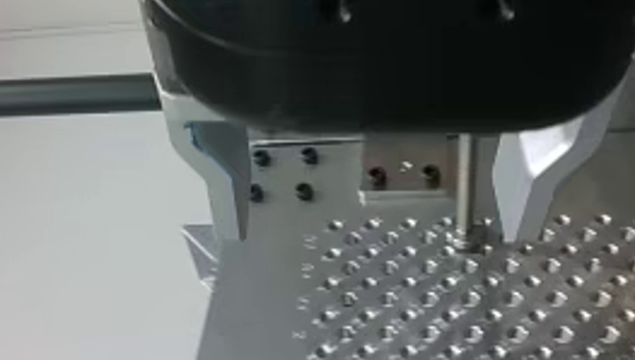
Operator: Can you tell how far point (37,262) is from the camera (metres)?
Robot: 1.38 metres
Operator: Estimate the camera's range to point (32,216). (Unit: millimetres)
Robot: 1467 millimetres
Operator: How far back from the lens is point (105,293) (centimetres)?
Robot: 131 centimetres
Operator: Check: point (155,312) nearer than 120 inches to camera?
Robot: yes
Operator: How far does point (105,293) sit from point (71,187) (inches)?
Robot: 12 inches
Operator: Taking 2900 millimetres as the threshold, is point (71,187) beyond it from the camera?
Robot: no
